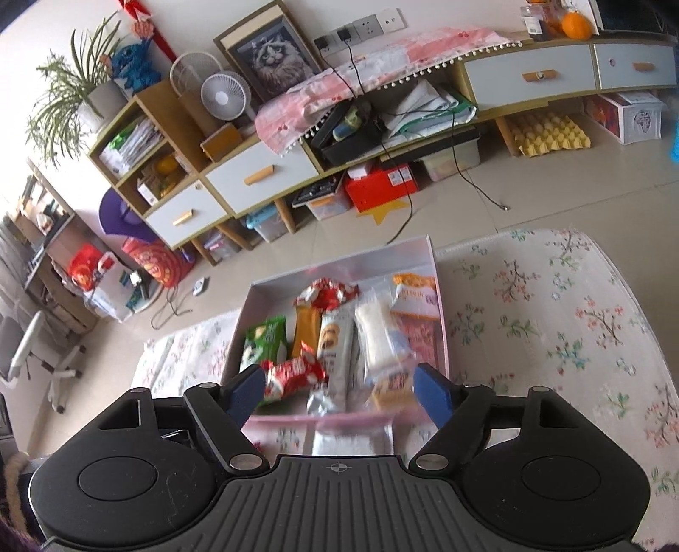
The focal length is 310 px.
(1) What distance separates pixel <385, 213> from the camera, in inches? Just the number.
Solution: 40.6
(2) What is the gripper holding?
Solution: Nothing; its jaws are open
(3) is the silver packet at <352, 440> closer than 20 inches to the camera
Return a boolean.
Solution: true
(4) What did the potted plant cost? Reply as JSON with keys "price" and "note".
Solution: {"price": null, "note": "The photo can't show what it cost."}
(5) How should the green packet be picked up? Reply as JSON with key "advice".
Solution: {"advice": "Grip it gently so the contents aren't crushed, and lift it straight up out of the box."}
